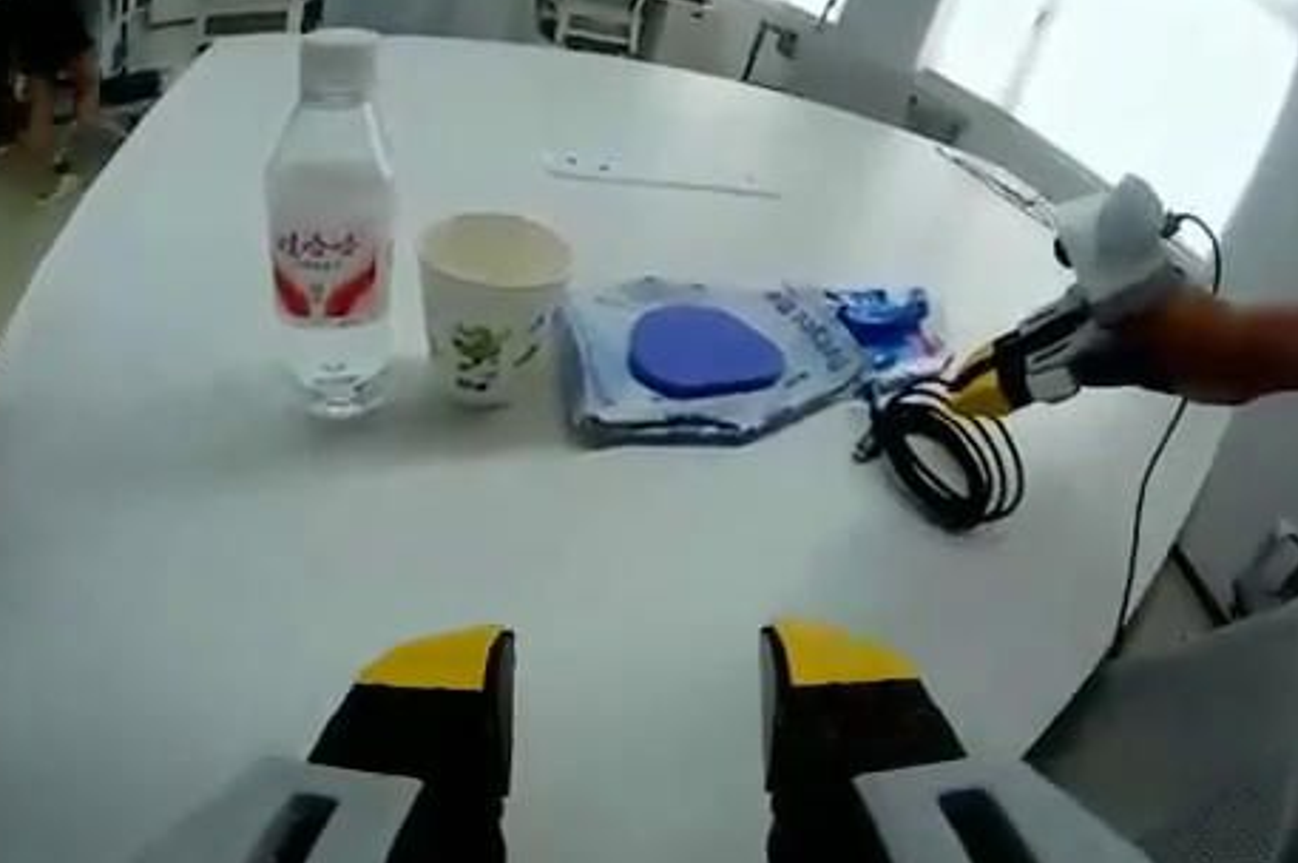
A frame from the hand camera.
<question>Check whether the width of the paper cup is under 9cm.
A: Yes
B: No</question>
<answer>A</answer>
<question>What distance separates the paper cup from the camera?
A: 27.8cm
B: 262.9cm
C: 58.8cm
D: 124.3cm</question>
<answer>A</answer>
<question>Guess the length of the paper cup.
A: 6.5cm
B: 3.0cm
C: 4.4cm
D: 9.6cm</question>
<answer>D</answer>
